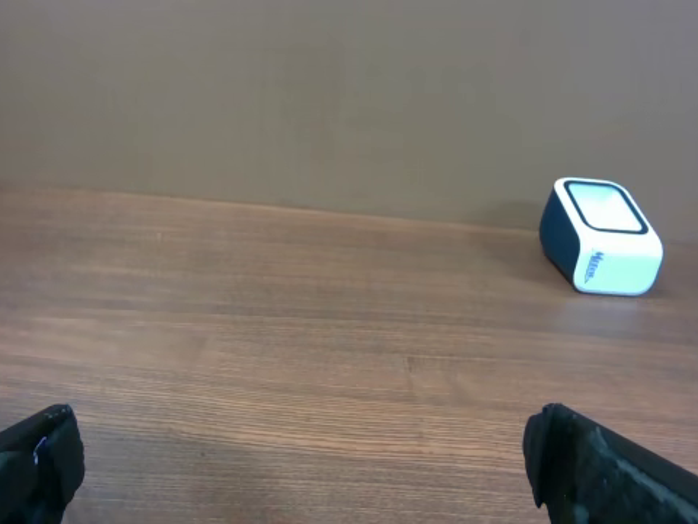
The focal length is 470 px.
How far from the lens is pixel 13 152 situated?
0.577 meters

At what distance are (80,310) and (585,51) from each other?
58.7 cm

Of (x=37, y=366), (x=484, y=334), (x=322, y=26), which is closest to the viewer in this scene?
(x=37, y=366)

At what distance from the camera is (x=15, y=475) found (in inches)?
2.80

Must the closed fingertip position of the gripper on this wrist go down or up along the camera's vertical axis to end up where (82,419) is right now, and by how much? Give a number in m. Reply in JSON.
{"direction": "down", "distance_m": 0.069}

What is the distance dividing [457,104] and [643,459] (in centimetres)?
54.6

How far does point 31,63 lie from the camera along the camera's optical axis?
52.7cm

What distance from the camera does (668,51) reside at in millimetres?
549

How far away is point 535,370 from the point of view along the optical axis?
0.396 m

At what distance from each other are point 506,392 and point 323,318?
0.161 meters

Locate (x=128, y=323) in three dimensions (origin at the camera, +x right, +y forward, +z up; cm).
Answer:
(-18.5, 38.2, -5.2)

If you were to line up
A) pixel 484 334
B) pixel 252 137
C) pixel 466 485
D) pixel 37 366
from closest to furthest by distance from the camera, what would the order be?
pixel 466 485, pixel 37 366, pixel 484 334, pixel 252 137

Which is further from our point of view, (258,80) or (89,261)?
(258,80)

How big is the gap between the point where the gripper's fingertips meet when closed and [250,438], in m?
0.228

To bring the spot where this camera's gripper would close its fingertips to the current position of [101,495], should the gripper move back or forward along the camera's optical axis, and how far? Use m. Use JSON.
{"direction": "forward", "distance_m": 0.157}

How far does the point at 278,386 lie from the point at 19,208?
430mm

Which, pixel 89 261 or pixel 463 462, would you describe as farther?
pixel 89 261

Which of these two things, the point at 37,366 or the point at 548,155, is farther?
the point at 548,155

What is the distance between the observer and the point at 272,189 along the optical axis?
616 millimetres

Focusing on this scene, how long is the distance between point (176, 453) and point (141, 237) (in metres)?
0.298

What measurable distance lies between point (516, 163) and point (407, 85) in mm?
172

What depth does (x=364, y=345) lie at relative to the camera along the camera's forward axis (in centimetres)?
39.7

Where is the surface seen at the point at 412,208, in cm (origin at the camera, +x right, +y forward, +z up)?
(8.2, 63.5, 7.0)

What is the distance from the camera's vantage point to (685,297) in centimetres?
53.4

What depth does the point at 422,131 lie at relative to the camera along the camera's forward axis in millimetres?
584

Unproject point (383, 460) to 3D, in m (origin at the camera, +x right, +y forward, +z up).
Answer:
(0.021, 0.300, -0.126)

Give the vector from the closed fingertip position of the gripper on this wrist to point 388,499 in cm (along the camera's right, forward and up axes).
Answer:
(3.2, 18.2, -10.5)
